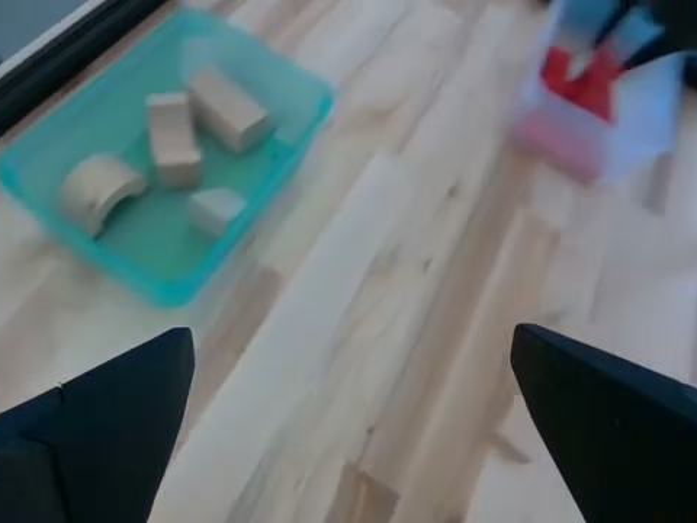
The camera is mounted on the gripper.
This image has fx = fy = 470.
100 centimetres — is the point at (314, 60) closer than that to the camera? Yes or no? Yes.
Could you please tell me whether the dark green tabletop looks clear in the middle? The surface is pale wood, not dark green.
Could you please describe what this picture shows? A teal bin holding several beige blocks sits on a pale wooden surface, with another container holding red and blue items at the upper right and dark gripper fingers in the lower corners.
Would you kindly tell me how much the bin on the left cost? I'm sorry, but I can't tell its price from the photo.
